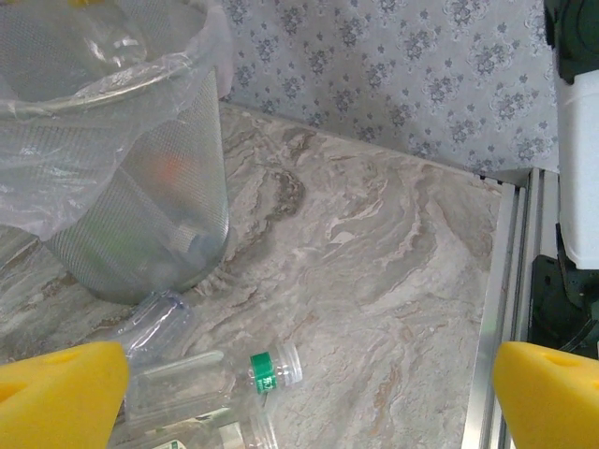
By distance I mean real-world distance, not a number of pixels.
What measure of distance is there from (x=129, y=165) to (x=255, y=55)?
540 mm

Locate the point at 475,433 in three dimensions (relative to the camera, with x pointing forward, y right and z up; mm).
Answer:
(360, 170, -207)

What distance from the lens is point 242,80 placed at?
0.802m

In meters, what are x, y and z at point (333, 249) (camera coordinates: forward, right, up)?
(0.513, 0.041, -0.034)

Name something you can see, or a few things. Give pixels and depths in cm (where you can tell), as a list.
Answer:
- aluminium rail (501, 310): 45.8 cm
- bin (123, 187): 31.0 cm
- green-capped clear bottle (273, 369)

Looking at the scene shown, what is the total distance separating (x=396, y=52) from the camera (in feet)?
2.049

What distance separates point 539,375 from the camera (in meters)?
0.075

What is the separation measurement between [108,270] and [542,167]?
69.5cm

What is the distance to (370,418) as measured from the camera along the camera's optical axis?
1.207 ft

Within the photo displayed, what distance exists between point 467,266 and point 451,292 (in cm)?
5.4

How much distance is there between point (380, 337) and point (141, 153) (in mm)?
318

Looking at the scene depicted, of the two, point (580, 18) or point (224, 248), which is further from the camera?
point (224, 248)

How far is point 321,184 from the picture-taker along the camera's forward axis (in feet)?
1.982

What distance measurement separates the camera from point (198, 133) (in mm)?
342

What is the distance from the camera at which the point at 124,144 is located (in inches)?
10.89

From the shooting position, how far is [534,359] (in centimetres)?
7.7

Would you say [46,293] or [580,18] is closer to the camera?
[580,18]

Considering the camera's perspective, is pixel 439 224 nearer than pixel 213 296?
No
